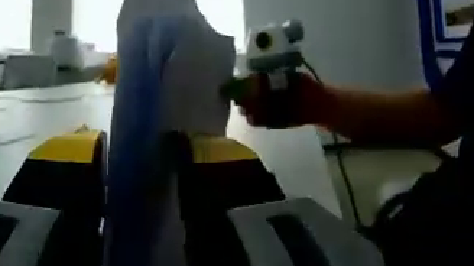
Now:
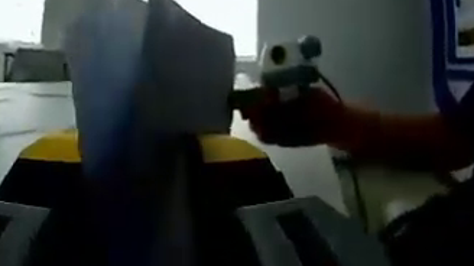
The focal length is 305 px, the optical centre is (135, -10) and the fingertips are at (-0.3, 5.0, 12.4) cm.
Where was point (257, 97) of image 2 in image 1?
[248, 85]
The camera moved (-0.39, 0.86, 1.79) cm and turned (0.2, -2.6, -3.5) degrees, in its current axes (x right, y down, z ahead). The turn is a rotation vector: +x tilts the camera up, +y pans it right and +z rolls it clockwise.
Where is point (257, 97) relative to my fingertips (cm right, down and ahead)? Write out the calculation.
Match in image 1: (248, 85)
Lens distortion: too large to triangulate
Depth: about 31.2 cm
Right of the camera: about 13.9 cm
Down from the camera: about 12.1 cm
Offset = (right, down, depth) - fingertips = (13.9, 12.1, 31.2) - (-0.3, 5.0, 12.4) = (14.2, 7.1, 18.8) cm
Is that point where the fingertips would close? no
